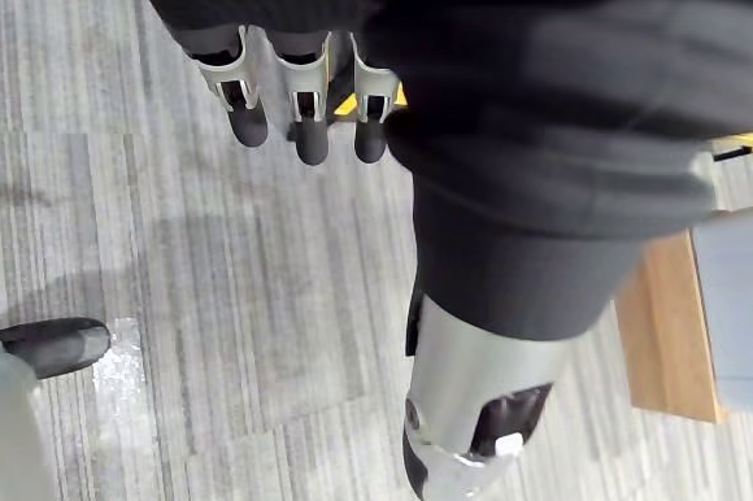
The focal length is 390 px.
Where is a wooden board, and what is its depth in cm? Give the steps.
Position in the image: (660, 312)
Opposite edges: (621, 342), (706, 326)
Apparent span = sqrt((706 - 621)^2 + (342 - 326)^2) = 86 px
Physical span: about 24.1 cm
Distance from the camera = focal length * physical span / apparent span = 390 * 24.1 / 86 = 109.3 cm
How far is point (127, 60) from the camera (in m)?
0.594
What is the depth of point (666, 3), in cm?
4.3
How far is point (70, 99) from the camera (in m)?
0.554
